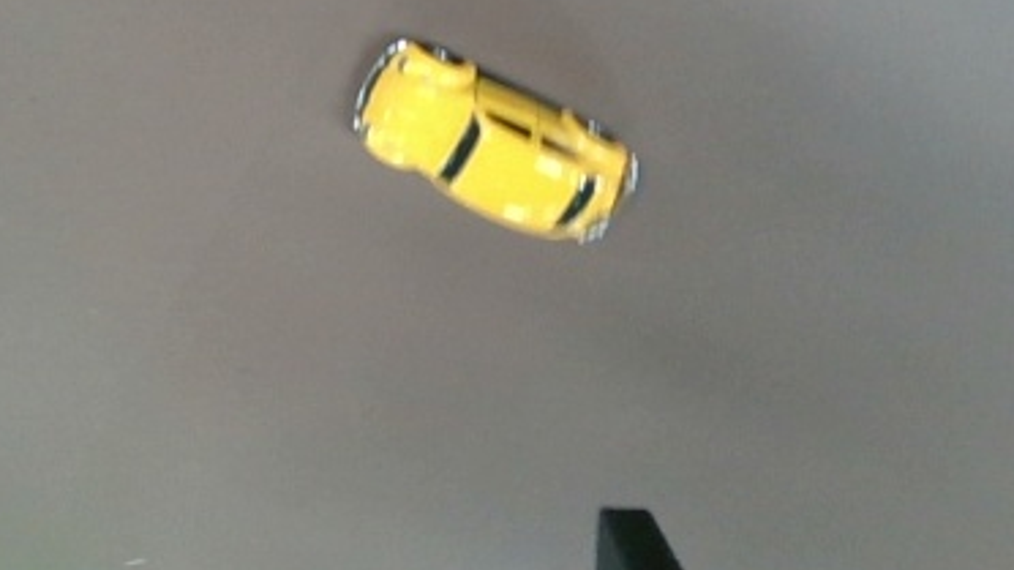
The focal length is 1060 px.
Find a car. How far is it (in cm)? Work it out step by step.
Pixel: (508, 154)
Opposite edges: (365, 82), (619, 209)
Span in pixels = √((619 − 365)² + (209 − 82)²) = 284 px
True span ≈ 11.1 cm
Distance from the camera = focal length × true span / span in pixels = 1060 × 11.1 / 284 = 41.4 cm
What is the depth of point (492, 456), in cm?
48.8
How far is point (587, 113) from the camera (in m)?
0.414
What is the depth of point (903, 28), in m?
0.389
